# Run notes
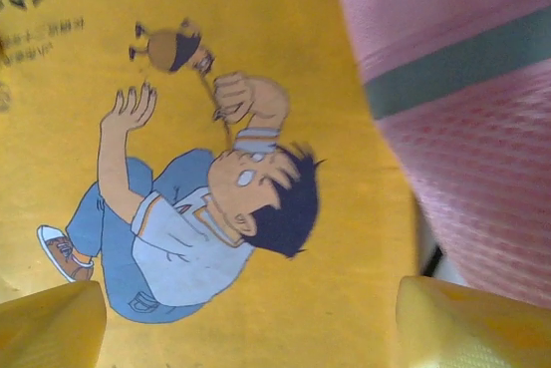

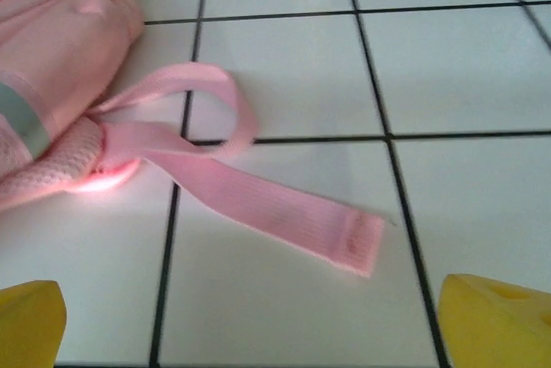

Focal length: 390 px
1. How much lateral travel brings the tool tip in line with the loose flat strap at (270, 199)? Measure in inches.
0.4 to the right
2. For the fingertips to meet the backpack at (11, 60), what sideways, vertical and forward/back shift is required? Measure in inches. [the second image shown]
3.6 to the left / 1.5 up / 3.3 forward
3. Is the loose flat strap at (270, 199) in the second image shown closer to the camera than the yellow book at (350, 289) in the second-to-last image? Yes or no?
No
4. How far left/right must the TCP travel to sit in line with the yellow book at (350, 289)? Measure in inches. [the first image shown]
1.3 to the right
